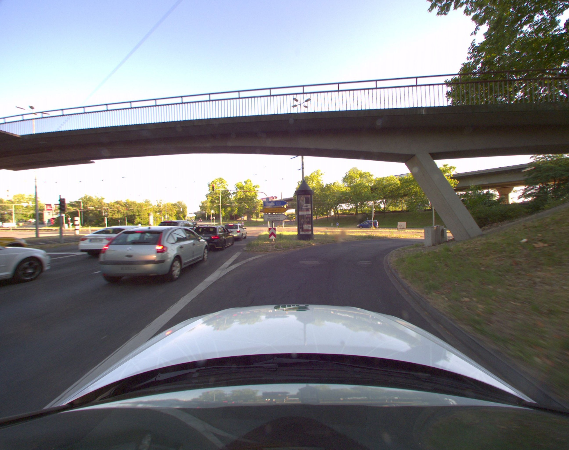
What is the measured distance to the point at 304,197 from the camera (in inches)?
735

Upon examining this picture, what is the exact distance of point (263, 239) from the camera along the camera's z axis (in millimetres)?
17811

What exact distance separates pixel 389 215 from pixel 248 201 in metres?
48.6

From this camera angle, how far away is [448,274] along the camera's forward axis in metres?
5.36

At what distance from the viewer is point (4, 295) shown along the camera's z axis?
15.8ft

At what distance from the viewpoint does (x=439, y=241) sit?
12.9m

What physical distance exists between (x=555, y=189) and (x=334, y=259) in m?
64.2

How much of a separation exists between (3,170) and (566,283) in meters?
33.1

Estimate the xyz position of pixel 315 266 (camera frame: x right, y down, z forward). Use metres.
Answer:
(1.02, 1.59, 8.01)

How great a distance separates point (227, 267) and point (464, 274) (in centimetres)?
693

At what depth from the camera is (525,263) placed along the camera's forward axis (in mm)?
5180

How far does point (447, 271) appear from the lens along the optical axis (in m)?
5.78

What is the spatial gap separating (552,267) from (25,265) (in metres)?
12.7

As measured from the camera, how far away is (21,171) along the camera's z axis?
62.5 feet

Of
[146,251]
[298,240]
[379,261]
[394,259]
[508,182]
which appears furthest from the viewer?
[508,182]

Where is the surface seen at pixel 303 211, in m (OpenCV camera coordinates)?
(1.36, -1.08, 18.73)

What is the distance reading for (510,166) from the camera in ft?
181

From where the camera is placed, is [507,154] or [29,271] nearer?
[29,271]

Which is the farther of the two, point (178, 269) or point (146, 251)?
point (178, 269)

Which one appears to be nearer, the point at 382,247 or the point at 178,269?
the point at 178,269

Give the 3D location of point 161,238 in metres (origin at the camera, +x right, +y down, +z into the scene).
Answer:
(-3.39, 0.38, 5.67)

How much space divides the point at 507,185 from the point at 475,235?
85.9 m

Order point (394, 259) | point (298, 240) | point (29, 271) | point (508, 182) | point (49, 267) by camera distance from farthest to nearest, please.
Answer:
point (508, 182) > point (298, 240) > point (394, 259) > point (49, 267) > point (29, 271)
